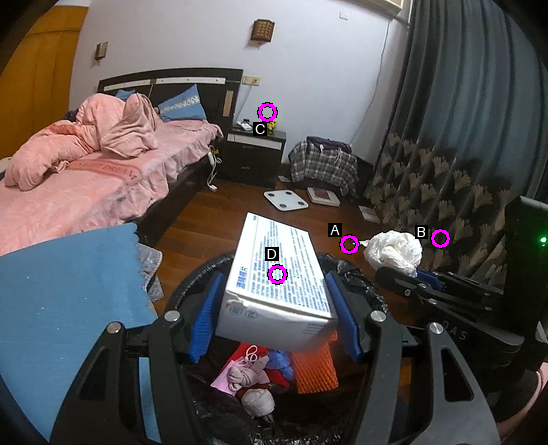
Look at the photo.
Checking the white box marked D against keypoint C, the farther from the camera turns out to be keypoint C.
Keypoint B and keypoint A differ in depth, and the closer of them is keypoint B.
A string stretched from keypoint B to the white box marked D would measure 4.2 ft.
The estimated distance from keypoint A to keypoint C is 4.6 ft.
